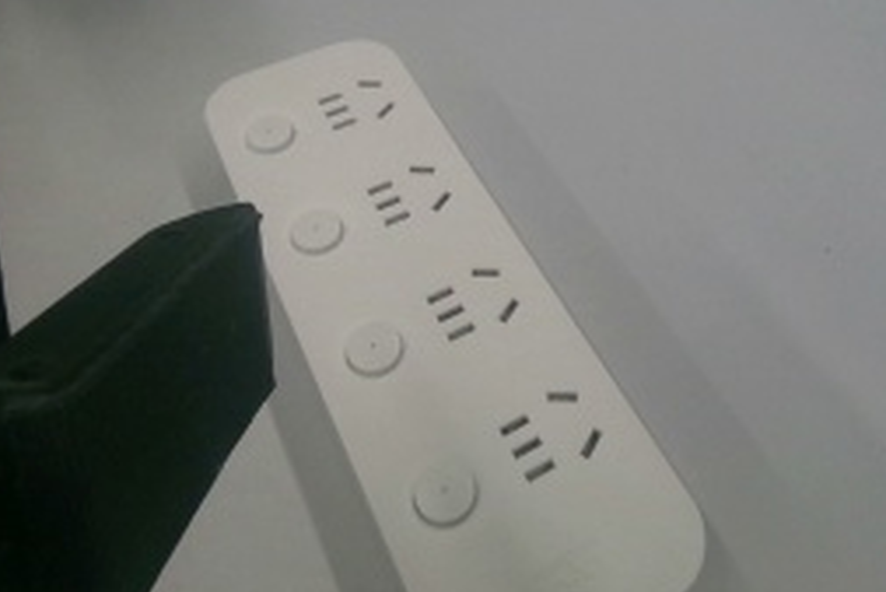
The round button at (446, 492) measures 1.4 centimetres across.
